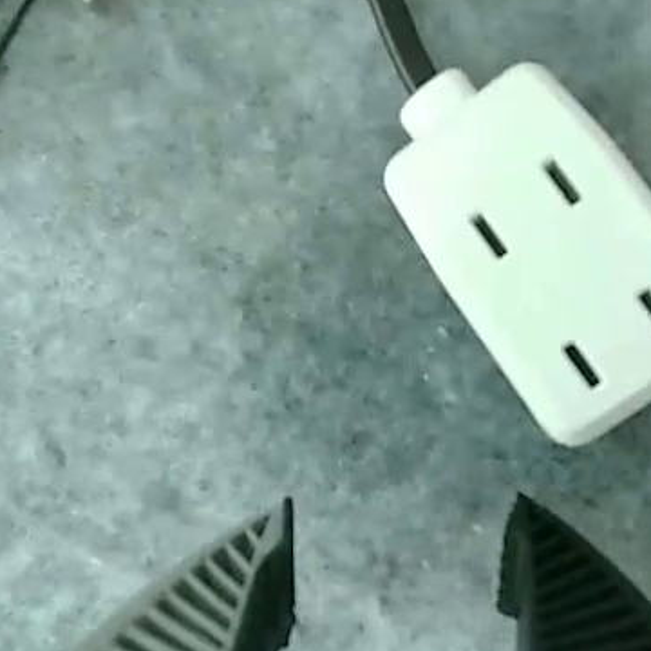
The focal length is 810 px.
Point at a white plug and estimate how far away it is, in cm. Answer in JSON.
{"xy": [586, 290], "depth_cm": 11.1}
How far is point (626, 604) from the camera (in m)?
0.095
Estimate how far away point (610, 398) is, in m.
0.110
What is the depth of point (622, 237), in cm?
11.0
